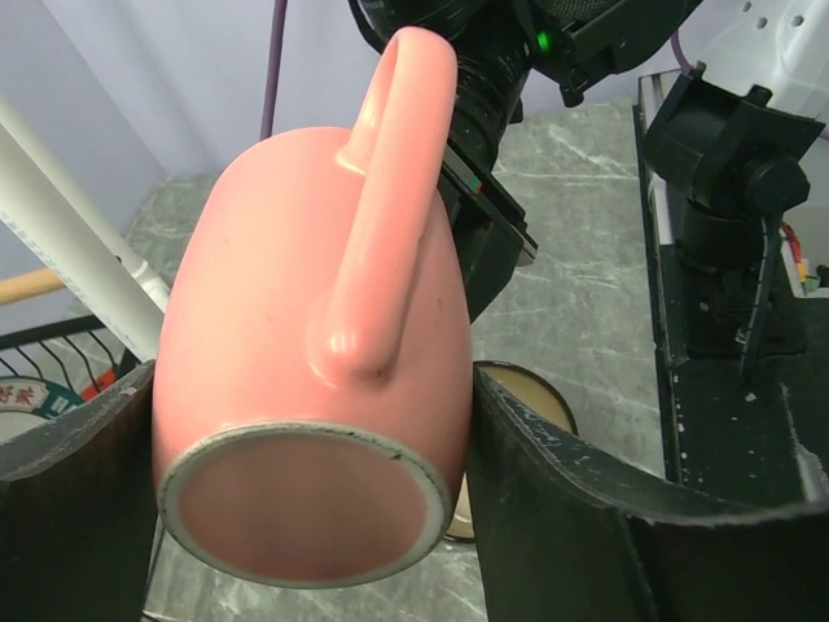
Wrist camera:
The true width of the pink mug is 2.5 inches.
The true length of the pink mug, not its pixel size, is 4.3 inches.
